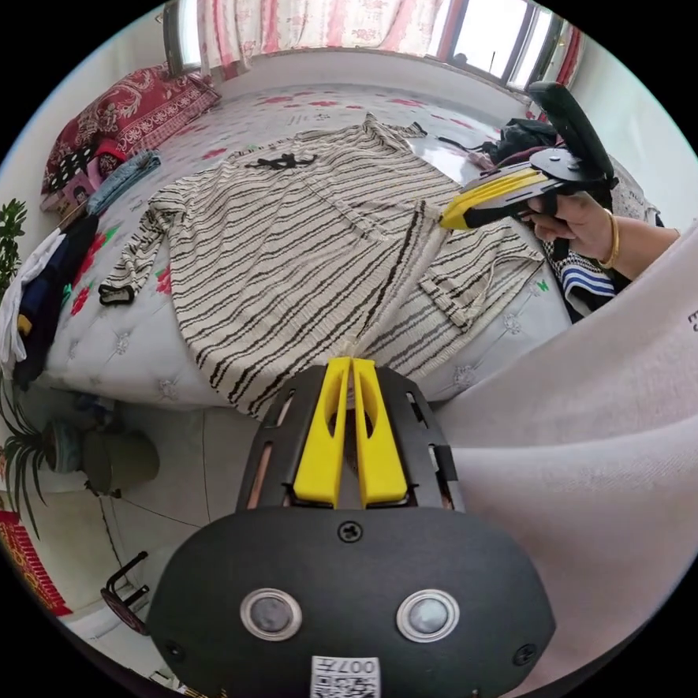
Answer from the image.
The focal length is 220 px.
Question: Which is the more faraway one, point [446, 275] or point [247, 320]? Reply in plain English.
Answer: Point [446, 275] is the farther one.

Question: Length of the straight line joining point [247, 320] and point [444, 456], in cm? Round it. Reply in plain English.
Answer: My estimate is 24 centimeters.

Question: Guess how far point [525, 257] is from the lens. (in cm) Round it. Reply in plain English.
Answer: Point [525, 257] sits about 32 centimeters away.

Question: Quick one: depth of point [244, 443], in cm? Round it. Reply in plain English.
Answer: I'd estimate 88 centimeters.

